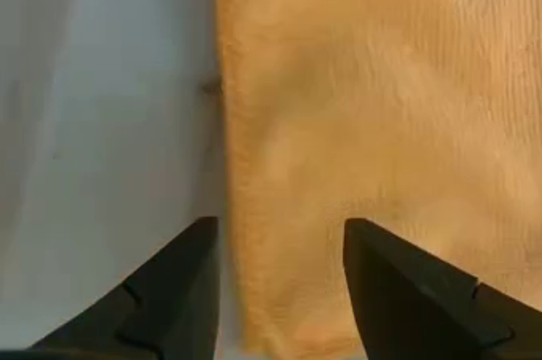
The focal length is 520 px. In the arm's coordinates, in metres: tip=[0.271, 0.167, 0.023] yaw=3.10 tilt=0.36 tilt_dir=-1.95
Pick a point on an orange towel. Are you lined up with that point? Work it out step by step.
Orange towel: at (488, 24)
Going straight down, the gripper lands at: (270, 217)
Offset right in the picture ≈ 0.065 m
Offset up in the picture ≈ 0.055 m
Picture right, in the arm's axes = (cos(yaw), sin(yaw)) = (cos(3.10), sin(3.10)) = (-0.999, 0.042)
Picture up, in the arm's axes = (-sin(yaw), cos(yaw)) = (-0.042, -0.999)
Move = offset right × picture right + offset up × picture up = 0.065 × (-0.999, 0.042) + 0.055 × (-0.042, -0.999) = (-0.067, -0.052) m
Target = tip + move = (0.271, 0.167) + (-0.067, -0.052) = (0.204, 0.115) m
Distance to move = √((-0.067)² + (-0.052)²) = 0.085 m
Lined up (within 0.02 m)? 0.085 ≥ 0.02, so no
